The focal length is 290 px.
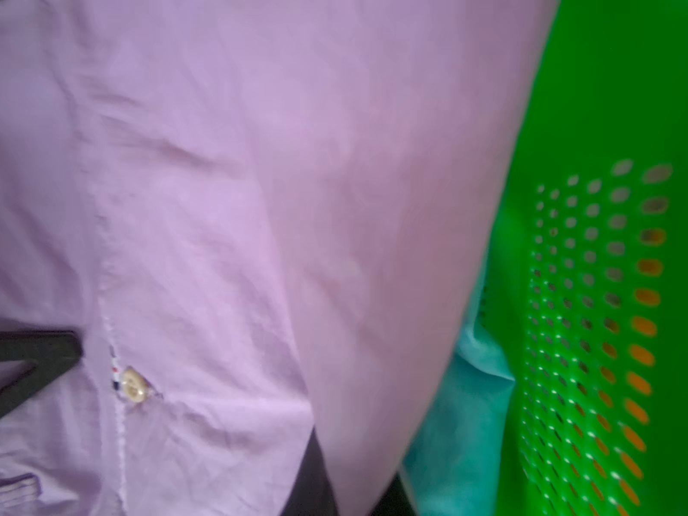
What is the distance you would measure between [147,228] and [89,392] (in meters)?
0.07

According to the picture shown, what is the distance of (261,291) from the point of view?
10.9cm

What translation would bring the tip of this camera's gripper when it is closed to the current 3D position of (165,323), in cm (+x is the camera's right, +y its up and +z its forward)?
(-7.2, 2.6, 1.9)

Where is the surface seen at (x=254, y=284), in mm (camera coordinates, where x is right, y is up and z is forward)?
(-33, -9, 108)

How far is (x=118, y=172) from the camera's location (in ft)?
0.35

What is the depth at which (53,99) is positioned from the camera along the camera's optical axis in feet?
0.34

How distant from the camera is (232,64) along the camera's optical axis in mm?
95

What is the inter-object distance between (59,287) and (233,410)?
0.282ft

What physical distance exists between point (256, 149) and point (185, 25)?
44 mm

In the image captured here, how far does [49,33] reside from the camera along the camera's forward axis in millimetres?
100

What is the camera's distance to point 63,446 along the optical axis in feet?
0.41

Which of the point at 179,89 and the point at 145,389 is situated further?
the point at 145,389

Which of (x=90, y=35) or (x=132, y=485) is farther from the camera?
(x=132, y=485)

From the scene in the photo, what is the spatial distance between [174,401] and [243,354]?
3.7 centimetres

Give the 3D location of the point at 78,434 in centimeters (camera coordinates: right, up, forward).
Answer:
(-11.4, -7.0, 12.6)

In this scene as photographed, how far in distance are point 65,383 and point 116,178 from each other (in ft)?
0.28

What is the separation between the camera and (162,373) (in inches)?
4.62

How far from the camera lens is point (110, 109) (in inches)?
4.09

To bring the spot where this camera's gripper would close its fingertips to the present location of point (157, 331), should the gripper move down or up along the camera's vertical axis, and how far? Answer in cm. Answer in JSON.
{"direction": "up", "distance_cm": 2.3}

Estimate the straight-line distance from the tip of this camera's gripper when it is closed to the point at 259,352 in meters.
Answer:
0.04

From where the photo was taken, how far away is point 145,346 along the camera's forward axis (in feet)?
0.39

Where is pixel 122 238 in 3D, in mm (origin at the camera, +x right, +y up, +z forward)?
(-85, 7, 113)
